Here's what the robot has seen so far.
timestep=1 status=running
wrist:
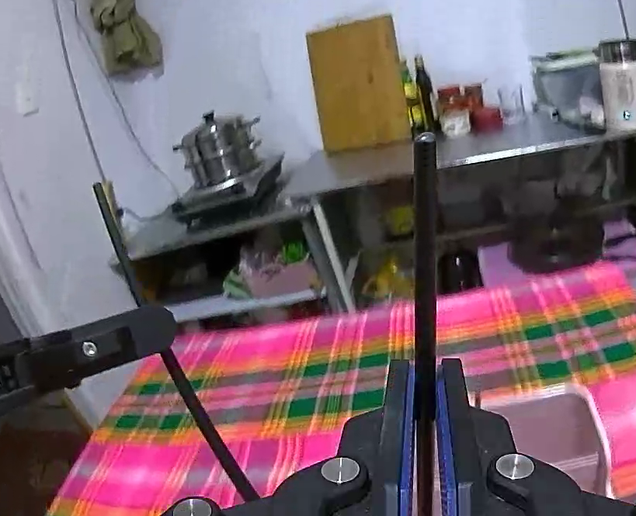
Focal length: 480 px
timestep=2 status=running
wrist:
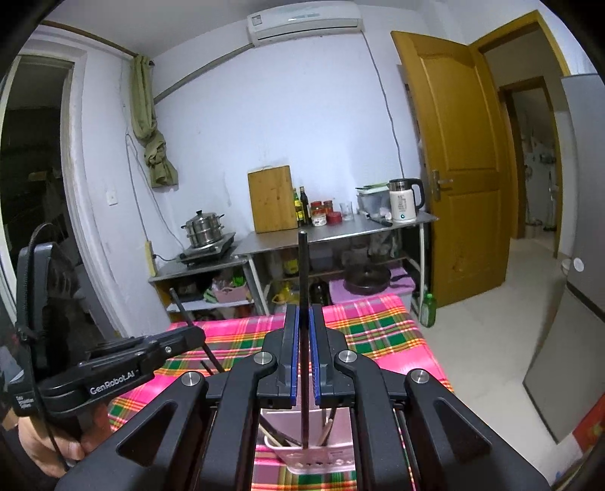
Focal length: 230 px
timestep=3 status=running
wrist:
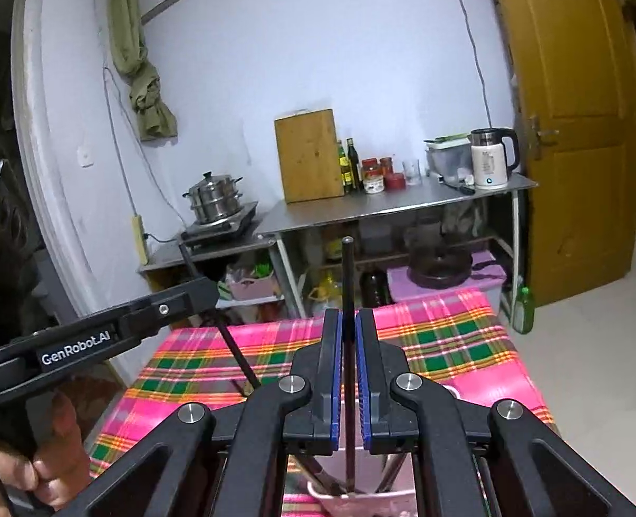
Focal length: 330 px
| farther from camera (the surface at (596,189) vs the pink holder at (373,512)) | The surface at (596,189). |
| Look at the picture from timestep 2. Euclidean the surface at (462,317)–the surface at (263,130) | 1.940m. |
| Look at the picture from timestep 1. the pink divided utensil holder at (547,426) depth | 0.269m. |
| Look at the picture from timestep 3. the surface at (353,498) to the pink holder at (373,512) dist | 0.051m. |
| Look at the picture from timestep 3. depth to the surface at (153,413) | 0.511m. |
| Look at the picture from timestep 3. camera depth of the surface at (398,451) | 0.065m. |
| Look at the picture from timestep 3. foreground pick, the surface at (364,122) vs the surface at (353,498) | The surface at (353,498). |
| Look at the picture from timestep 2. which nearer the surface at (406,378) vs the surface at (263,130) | The surface at (406,378). |
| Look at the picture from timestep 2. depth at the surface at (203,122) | 1.435m. |
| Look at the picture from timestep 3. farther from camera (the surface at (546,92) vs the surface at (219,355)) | The surface at (546,92). |
